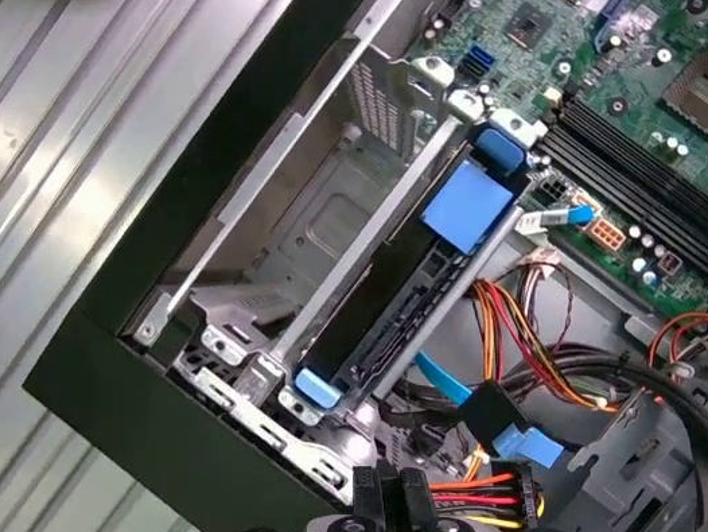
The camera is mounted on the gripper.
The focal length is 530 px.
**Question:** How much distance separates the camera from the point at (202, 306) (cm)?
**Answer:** About 19.3 cm.

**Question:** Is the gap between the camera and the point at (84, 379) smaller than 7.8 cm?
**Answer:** No.

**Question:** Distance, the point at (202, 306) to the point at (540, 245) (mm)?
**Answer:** About 218 mm.

